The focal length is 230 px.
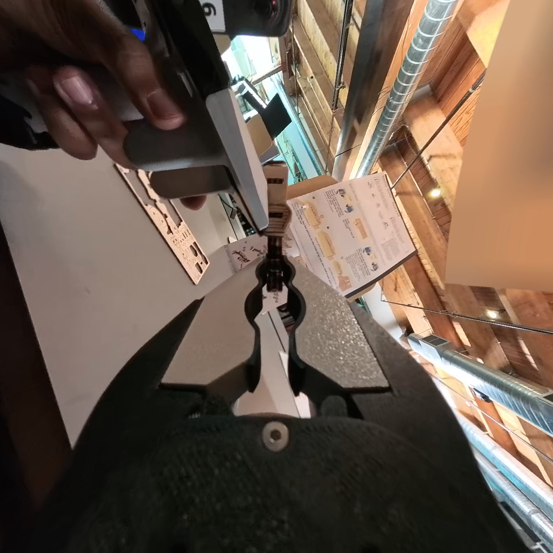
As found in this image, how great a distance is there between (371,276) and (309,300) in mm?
597

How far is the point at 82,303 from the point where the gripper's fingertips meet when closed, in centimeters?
13.4

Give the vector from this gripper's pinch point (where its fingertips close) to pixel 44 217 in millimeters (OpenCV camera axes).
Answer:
(-156, -26, 3)

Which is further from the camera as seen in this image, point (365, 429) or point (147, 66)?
point (147, 66)

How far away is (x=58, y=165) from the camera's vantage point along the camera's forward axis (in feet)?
0.605

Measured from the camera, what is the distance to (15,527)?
0.090 metres

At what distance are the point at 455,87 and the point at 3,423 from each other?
4344mm

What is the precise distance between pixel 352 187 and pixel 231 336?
2.253 ft

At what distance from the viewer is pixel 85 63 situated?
11.9 cm

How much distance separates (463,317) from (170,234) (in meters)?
4.768

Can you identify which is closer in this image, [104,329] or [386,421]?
[386,421]

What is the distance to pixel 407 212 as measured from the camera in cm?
437.8

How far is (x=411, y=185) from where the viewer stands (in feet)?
14.200

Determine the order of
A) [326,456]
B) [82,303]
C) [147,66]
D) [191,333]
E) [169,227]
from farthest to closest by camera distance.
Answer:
[169,227] → [82,303] → [147,66] → [191,333] → [326,456]

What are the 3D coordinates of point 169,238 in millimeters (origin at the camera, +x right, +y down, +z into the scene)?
(-138, -49, 300)

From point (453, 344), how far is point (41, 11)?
5.790m

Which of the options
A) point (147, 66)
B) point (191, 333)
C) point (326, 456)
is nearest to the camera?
point (326, 456)

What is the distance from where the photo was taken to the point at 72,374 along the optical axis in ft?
0.432

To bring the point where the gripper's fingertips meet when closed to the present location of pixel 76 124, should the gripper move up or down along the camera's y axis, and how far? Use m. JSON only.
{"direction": "up", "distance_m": 0.066}

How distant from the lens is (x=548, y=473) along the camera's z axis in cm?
374.1

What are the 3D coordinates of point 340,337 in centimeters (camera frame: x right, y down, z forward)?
(2.2, 2.0, 7.8)

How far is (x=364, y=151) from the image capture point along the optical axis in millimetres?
4185

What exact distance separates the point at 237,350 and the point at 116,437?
0.034 m

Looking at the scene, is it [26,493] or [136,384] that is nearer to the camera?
[136,384]

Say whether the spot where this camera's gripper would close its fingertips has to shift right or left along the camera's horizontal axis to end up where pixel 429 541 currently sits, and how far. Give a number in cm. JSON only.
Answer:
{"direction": "right", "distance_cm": 2.5}

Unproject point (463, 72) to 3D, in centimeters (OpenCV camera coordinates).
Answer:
(218.3, -238.1, 270.7)

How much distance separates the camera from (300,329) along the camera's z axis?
81 millimetres
